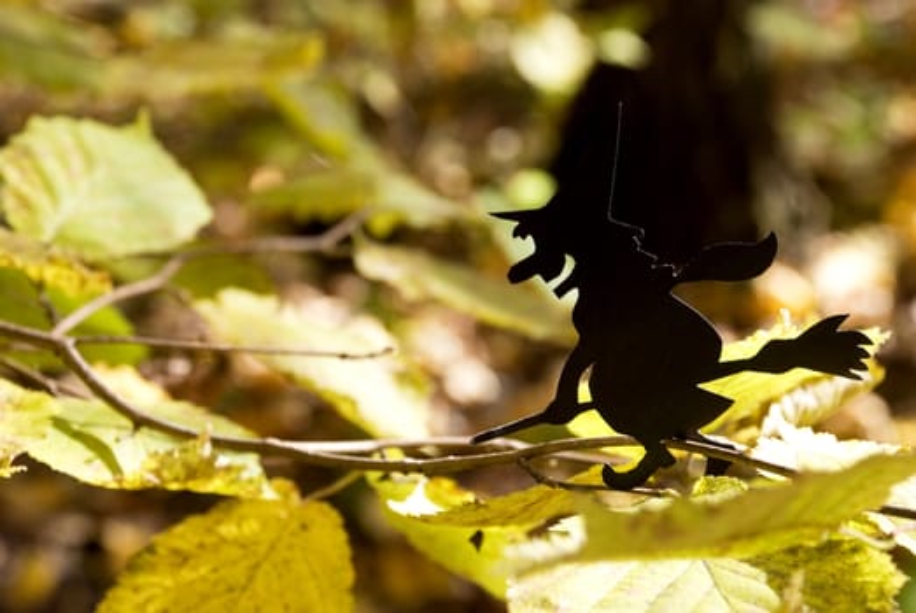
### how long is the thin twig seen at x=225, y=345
I'd say 0.094 m.

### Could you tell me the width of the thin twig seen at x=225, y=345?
Somewhere near 0.002 m.

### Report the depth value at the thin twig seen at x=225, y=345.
The camera is 0.463 m from the thin twig seen at x=225, y=345.

